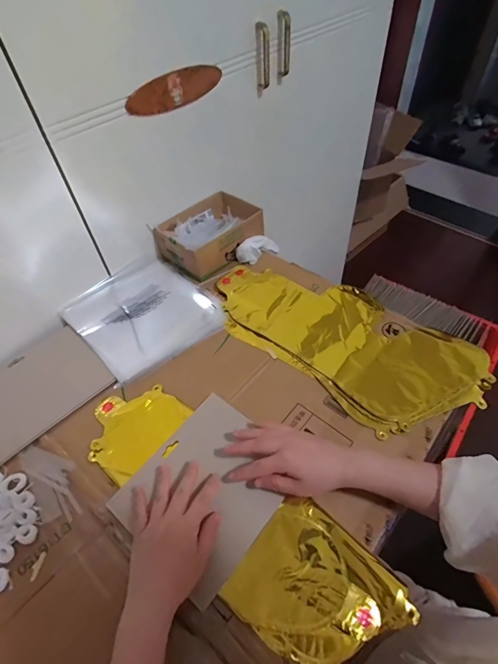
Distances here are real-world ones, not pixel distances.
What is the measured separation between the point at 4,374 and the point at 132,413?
0.793 feet

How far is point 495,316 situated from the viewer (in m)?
1.92

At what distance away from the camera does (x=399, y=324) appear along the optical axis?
1.991 ft

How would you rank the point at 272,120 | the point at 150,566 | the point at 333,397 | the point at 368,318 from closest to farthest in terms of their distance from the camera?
the point at 150,566
the point at 333,397
the point at 368,318
the point at 272,120

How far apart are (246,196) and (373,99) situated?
55.6 centimetres

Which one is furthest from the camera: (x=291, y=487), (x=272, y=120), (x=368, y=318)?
(x=272, y=120)

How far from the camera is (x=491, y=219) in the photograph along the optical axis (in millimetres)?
2287

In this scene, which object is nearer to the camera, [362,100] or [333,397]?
[333,397]

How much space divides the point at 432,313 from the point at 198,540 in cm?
86.0

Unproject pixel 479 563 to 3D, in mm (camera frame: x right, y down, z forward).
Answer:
(234, 234, 366)

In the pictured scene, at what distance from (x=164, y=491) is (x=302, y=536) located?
16.7 centimetres

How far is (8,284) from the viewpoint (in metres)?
0.59

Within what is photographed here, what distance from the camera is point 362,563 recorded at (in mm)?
397

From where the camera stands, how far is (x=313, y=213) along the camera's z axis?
1431 mm

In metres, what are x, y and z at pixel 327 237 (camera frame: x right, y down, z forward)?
(0.326, -0.390, 1.496)

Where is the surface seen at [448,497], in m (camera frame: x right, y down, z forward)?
(0.206, 0.170, 0.372)

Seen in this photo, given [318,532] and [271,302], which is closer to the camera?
[318,532]

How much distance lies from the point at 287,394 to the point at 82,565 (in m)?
0.32

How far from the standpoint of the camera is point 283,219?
1.48 meters

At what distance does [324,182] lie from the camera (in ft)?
4.34

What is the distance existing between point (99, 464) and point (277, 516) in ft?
0.77

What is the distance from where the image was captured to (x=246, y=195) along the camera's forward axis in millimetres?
1441

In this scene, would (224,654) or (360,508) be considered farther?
(360,508)
